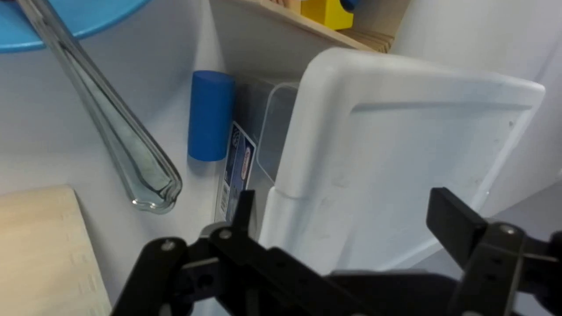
Input: What is the distance between the camera and the spot at (252, 203)? Roughly is fine.
Output: The z-distance from the camera to the spot at (252, 203) is 0.14 m.
Input: Tell me the distance from the viewpoint to the yellow block near (327, 13). Roughly is fine.
Output: From the look of it, the yellow block near (327, 13) is 0.23 m from the camera.
Input: depth from camera for the spot at (436, 48)
Roughly is fine.
Output: The spot at (436, 48) is at a depth of 0.41 m.
Input: Along the viewing direction, how far away is the spot at (55, 279)? Roughly is fine.
Output: From where the picture was taken, the spot at (55, 279) is about 0.15 m away.
Input: Please determine whether the blue cylinder near (210, 116) is closer to the camera than the spot at (197, 270). Reply YES or NO.
Output: NO
Input: The spot at (314, 248) is how far from the camera? Roughly is fine.
Output: The distance between the lens and the spot at (314, 248) is 0.20 m.
